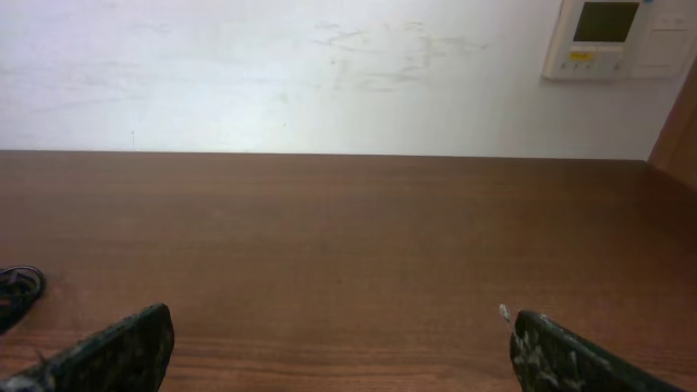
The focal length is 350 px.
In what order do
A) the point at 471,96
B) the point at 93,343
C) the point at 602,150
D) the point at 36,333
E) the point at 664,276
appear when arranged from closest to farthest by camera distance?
the point at 93,343 < the point at 36,333 < the point at 664,276 < the point at 471,96 < the point at 602,150

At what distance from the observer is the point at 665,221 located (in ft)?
1.515

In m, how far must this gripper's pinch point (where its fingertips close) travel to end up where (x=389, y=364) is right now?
0.205

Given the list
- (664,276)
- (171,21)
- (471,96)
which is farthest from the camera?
(471,96)

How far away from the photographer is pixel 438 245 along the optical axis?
40.5 cm

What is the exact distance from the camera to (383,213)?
1.514 ft

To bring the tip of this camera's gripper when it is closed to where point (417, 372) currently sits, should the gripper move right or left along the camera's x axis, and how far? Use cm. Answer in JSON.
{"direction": "right", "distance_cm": 5.5}

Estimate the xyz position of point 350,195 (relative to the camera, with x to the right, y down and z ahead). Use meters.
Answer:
(0.007, 0.001, 0.503)

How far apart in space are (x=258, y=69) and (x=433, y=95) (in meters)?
0.289

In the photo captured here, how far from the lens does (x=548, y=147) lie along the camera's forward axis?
0.638m

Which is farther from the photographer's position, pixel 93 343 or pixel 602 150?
pixel 602 150

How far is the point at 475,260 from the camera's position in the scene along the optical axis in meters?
0.383

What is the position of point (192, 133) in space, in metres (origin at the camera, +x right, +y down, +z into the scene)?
(-0.266, -0.106, 0.611)

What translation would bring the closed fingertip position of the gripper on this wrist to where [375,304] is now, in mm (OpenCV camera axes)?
(28, 66, 231)

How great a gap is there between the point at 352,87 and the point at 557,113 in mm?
358

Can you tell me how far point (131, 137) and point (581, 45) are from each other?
2.498ft

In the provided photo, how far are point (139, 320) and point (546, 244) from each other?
43.7 cm

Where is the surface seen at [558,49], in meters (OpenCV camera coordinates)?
(0.338, -0.231, 0.556)

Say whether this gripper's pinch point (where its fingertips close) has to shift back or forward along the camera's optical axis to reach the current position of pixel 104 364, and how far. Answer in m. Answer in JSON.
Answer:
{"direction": "back", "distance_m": 0.026}

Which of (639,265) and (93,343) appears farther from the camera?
(639,265)

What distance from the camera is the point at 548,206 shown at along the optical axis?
0.489 m

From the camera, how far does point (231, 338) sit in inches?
11.42

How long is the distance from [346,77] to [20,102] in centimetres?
54.2

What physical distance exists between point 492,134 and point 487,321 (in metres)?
0.406

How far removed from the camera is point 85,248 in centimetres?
38.5

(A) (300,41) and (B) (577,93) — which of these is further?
(B) (577,93)

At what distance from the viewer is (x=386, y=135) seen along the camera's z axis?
0.620 meters
